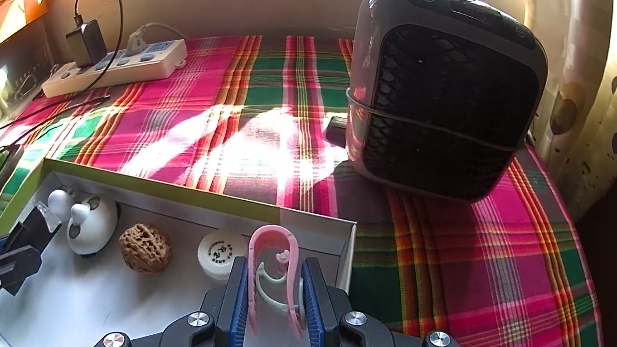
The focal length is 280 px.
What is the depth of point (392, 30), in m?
0.105
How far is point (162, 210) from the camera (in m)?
0.168
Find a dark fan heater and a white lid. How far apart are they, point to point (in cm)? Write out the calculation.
Dark fan heater: at (442, 91), depth ~ 11.4 cm
White lid: at (220, 254), depth ~ 13.6 cm
Offset in the image plane ~ 13.8 cm
Depth offset = 13.6 - 11.4 = 2.2 cm
Total distance = sqrt(offset in the image plane**2 + depth offset**2) = sqrt(13.8**2 + 2.2**2) = 14.0 cm
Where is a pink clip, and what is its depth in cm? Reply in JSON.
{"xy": [274, 249], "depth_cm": 13.7}
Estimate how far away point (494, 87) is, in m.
0.098
